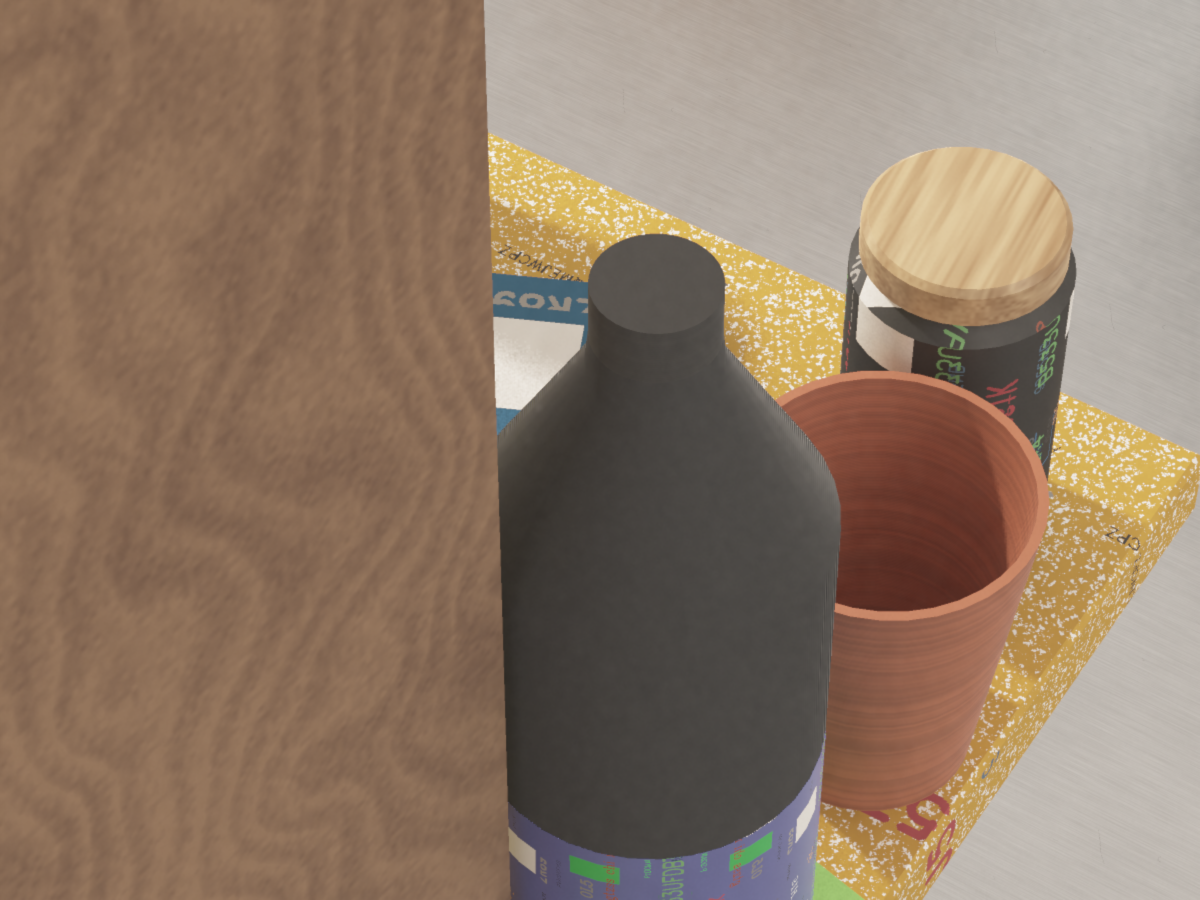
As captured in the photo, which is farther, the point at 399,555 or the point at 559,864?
the point at 559,864

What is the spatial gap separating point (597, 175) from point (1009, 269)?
1.139 metres

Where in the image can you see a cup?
(913,547)

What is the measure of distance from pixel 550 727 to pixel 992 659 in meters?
0.222

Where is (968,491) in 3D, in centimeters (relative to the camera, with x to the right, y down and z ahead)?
(10.6, 1.2, 110.3)

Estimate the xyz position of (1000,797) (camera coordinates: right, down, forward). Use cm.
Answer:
(20.1, 17.4, 192.1)

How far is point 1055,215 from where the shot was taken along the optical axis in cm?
109.2

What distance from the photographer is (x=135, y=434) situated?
0.708 metres

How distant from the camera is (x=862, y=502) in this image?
1.121 metres

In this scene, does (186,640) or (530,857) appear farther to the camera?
(530,857)

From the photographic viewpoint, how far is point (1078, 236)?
2.175 meters

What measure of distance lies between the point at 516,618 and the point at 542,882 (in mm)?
100

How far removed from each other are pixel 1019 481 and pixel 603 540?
251mm

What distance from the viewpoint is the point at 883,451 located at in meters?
1.108

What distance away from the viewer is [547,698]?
88.7 centimetres

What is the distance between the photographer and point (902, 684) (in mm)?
1061

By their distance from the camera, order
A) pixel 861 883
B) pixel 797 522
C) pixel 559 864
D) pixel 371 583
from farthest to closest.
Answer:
pixel 861 883
pixel 559 864
pixel 797 522
pixel 371 583

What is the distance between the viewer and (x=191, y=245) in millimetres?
689
